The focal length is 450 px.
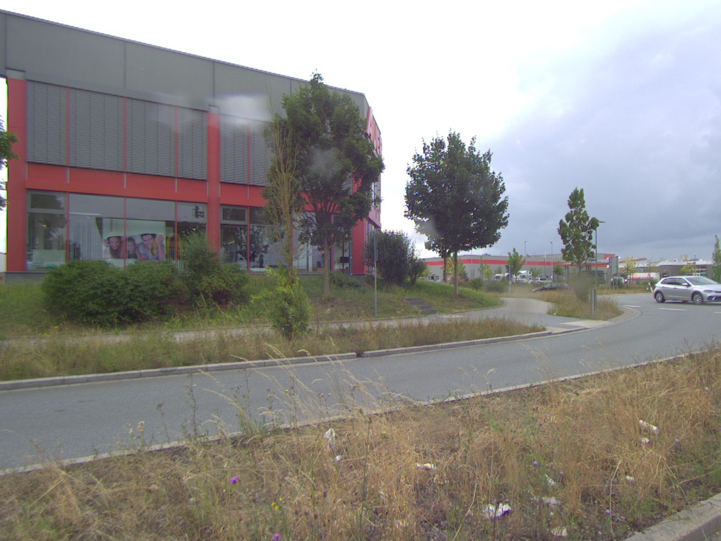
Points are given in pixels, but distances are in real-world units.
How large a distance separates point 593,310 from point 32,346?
680 inches

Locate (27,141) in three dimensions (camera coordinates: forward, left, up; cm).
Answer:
(1945, 1424, 530)

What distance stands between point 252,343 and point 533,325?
8.34 metres

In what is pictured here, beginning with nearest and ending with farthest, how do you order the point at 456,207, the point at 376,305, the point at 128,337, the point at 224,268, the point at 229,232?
the point at 128,337 → the point at 224,268 → the point at 376,305 → the point at 456,207 → the point at 229,232

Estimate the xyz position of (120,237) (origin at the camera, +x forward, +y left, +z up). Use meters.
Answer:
(20.97, 11.09, 1.46)

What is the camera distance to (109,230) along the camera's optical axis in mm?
21476

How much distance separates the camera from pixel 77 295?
12.9 m

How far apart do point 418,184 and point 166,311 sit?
499 inches

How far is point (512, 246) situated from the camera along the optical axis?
74.9 m

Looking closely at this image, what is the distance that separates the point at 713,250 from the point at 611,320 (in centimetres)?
5652

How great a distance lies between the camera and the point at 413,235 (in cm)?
2533

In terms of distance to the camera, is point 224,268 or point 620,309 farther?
point 620,309

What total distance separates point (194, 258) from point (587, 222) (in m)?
20.1

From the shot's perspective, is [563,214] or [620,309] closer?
[620,309]

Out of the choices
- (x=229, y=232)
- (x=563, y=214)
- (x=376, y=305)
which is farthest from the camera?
(x=229, y=232)

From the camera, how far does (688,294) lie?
22.6 metres

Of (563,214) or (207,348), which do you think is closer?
(207,348)

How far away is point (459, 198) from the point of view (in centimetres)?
2140

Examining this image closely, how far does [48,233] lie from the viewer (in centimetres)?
3022

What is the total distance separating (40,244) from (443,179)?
2167 cm

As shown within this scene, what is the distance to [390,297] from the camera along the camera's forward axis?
776 inches

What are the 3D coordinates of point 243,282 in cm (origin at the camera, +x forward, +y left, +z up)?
(1996, 517, -50)

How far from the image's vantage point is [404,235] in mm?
25320
